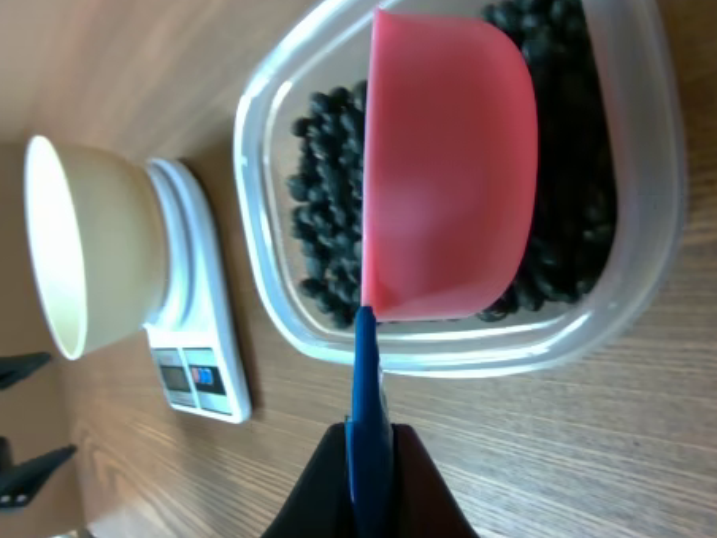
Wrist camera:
Q1. what depth is pixel <34, 334> at
Give it in centimeters. A rough figure will do. Number only.
A1. 103

Q2. How far away does pixel <78, 230> sit from the point where this was shot (centimeters)? A rough figure will do. Number only.
A2. 33

Q3. If I drew a straight line from pixel <3, 411> to pixel <532, 253>, how long would it be (centimeters)? A rough figure will do. Number only.
A3. 115

